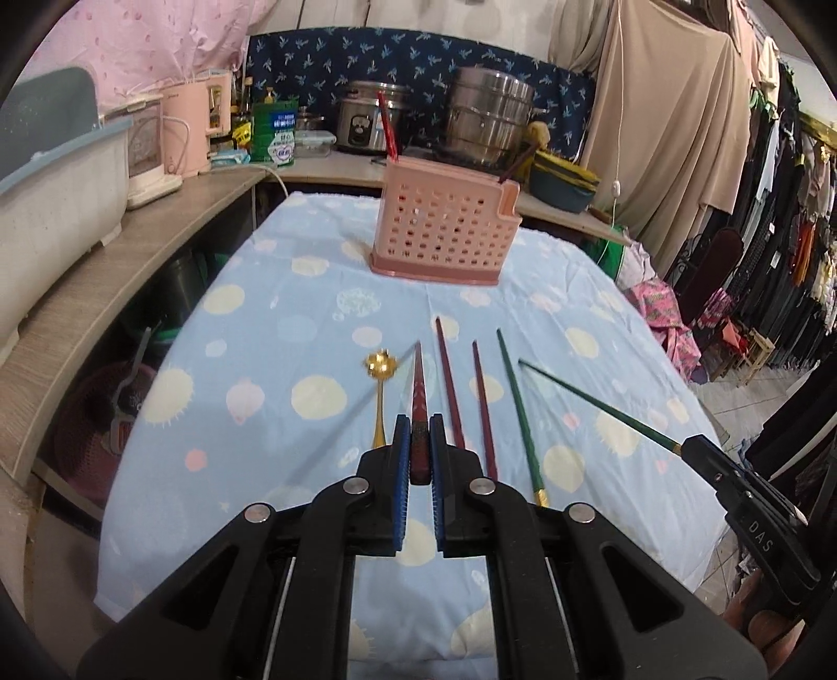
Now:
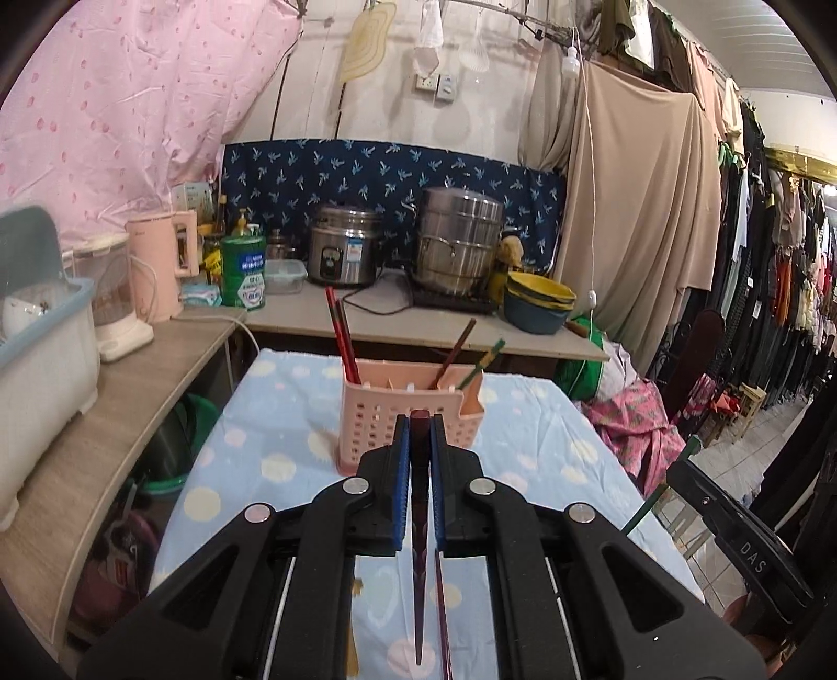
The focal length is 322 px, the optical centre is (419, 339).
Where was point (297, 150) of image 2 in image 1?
[325, 37]
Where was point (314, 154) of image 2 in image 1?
[342, 40]
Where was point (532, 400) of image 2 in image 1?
[559, 253]
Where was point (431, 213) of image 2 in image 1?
[463, 87]
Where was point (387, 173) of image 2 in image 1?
[417, 58]
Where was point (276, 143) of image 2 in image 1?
[303, 31]
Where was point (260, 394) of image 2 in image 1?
[291, 217]
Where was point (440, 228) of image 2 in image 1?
[471, 101]
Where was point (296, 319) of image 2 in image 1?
[326, 171]
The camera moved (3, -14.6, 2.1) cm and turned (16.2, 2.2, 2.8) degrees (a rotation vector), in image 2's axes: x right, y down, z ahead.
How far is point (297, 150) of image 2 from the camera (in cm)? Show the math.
In image 1: (325, 37)
Lens distortion: too large to triangulate
Depth ≈ 103.1 cm
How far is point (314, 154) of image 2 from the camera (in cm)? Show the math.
In image 1: (342, 40)
Lens distortion: too large to triangulate
Depth ≈ 104.8 cm
